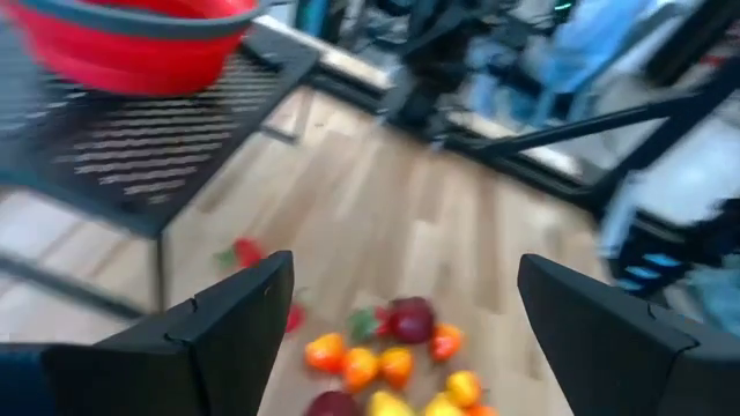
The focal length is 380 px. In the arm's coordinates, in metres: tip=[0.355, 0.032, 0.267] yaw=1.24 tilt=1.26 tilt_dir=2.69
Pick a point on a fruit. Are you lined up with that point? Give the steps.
Fruit: at (409, 312)
Going straight down, the gripper lands: below the image
Error right in the image ≈ 0.104 m
Error up in the image ≈ 0.156 m
Image right, in the arm's axes = (cos(yaw), sin(yaw)) = (cos(1.24), sin(1.24)) = (0.325, 0.946)
Image up, in the arm's axes = (-sin(yaw), cos(yaw)) = (-0.946, 0.325)
Move = error right × image right + error up × image up = 0.104 × (0.325, 0.946) + 0.156 × (-0.946, 0.325) = (-0.114, 0.149) m
Target = tip + move = (0.355, 0.032) + (-0.114, 0.149) = (0.241, 0.181) m
Length of the move = √((-0.114)² + 0.149²) = 0.188 m
Lined up (within 0.02 m)? 0.188 ≥ 0.02, so no
